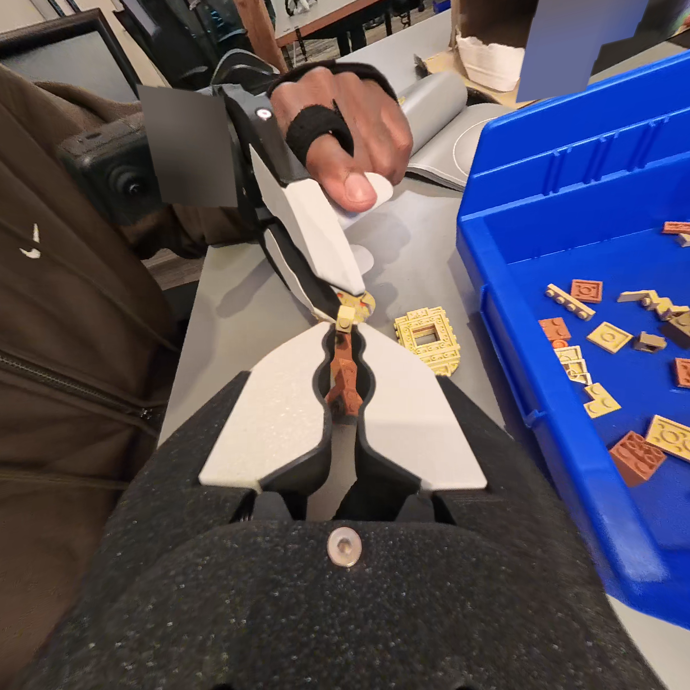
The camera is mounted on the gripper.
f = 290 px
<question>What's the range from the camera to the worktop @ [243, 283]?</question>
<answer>roughly 318 millimeters</answer>
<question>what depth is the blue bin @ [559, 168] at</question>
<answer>roughly 173 millimeters</answer>
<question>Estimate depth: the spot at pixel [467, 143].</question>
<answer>roughly 306 millimeters</answer>
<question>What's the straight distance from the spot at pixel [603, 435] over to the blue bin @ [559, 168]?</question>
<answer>roughly 155 millimeters</answer>
